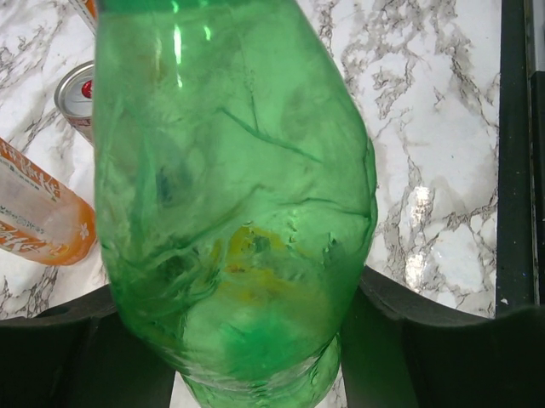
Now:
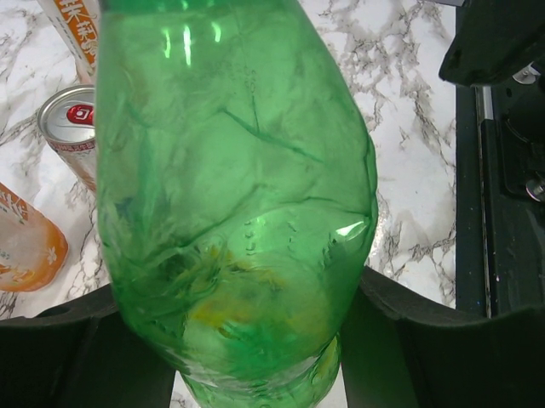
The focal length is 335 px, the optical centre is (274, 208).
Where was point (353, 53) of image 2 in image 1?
[382, 11]
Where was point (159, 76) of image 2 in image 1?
moved
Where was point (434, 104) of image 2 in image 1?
[475, 59]
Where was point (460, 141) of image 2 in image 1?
[504, 99]
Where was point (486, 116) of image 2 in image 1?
[537, 68]
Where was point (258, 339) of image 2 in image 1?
moved
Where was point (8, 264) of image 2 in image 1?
[44, 238]
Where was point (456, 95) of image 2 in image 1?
[500, 48]
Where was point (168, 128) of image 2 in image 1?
moved
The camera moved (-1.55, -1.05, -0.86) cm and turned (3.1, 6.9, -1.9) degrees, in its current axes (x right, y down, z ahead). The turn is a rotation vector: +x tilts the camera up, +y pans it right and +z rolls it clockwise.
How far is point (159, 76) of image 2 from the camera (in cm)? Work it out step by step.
Same point in image 1: it moved, so can't triangulate
Depth ≈ 7.1 cm
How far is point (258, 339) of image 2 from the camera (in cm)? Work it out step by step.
Same point in image 1: it moved, so can't triangulate
Depth ≈ 8.5 cm
